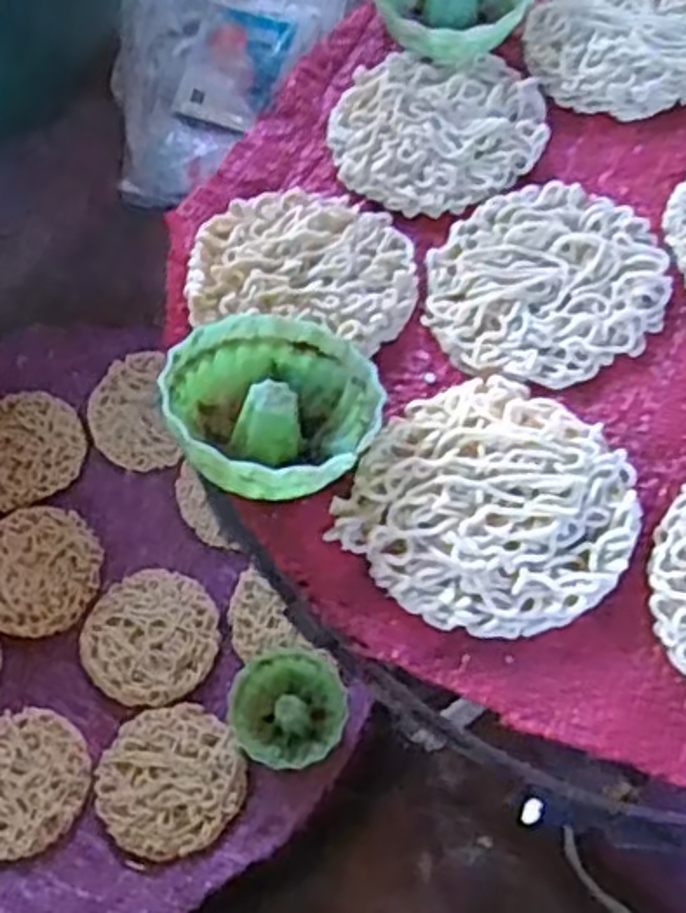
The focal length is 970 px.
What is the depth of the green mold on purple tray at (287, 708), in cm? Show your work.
Endpoints: (287, 647), (287, 770)
True size ≈ 6.7 cm
Size in pixels = 770 - 647 = 123 px
Depth = focal length * true size / size in pixels = 970 * 6.7 / 123 = 52.8 cm
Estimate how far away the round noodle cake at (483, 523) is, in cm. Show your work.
Endpoints: (380, 429), (615, 588)
True size ≈ 7.8 cm
Size in pixels = sqrt((615 - 380)^2 + (588 - 429)^2) = 284 px
Depth = focal length * true size / size in pixels = 970 * 7.8 / 284 = 26.6 cm
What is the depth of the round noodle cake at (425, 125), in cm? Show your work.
Endpoints: (325, 134), (550, 134)
True size ≈ 8.0 cm
Size in pixels = 550 - 325 = 225 px
Depth = focal length * true size / size in pixels = 970 * 8.0 / 225 = 34.5 cm
